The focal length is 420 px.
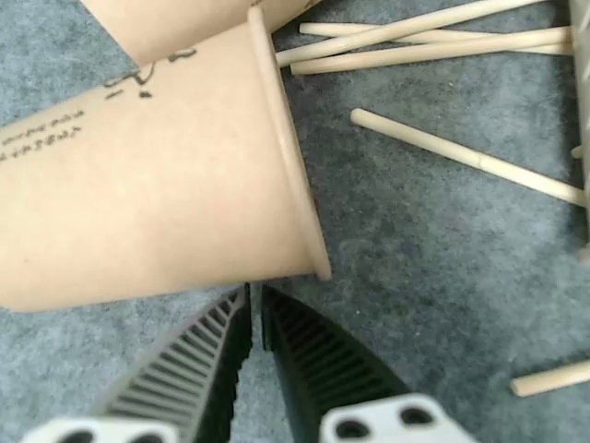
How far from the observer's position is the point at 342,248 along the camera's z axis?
14.3 cm

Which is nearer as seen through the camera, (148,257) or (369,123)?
(148,257)

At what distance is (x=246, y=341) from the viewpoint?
0.12 metres

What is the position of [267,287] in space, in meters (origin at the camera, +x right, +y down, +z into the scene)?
(-0.008, 0.020, 0.127)

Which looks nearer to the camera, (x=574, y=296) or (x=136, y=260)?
(x=136, y=260)

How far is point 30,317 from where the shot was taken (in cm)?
13.9

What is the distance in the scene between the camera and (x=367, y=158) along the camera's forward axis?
0.487 feet

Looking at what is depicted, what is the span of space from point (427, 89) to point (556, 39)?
47mm

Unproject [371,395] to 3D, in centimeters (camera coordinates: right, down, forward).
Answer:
(1.6, 3.5, 8.3)

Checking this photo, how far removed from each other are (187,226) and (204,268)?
0.01 m

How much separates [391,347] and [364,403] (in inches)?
2.33

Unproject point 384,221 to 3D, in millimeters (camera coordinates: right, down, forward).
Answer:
(32, 0, 144)

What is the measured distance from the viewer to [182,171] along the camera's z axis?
87mm

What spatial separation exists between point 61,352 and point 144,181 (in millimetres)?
84

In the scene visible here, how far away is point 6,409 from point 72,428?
0.09 m

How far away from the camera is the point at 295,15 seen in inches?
5.57

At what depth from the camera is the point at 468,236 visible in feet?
0.47

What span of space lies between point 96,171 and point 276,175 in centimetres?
4.0

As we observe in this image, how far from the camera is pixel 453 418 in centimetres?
13.2

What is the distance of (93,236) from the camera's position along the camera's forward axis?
0.304ft

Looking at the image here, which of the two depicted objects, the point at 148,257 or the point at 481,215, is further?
the point at 481,215
